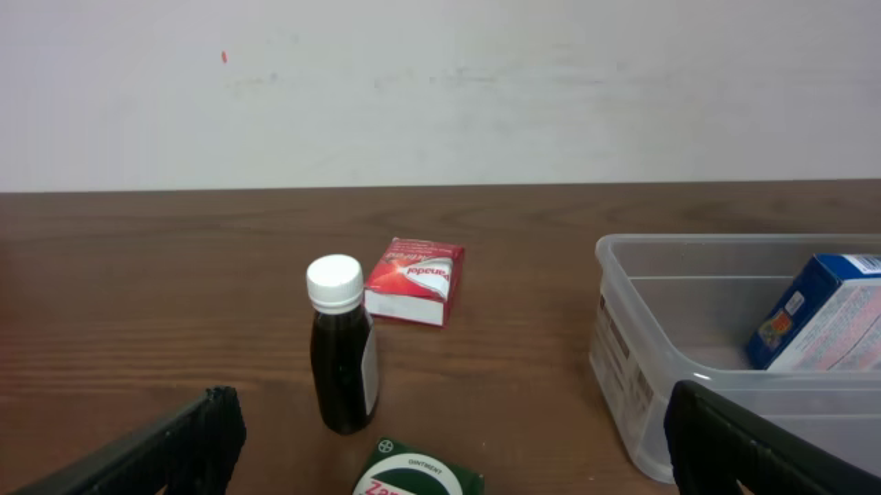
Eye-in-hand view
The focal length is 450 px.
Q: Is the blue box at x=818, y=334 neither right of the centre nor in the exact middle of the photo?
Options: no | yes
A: no
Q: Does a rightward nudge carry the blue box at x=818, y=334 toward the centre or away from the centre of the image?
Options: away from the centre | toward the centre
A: away from the centre
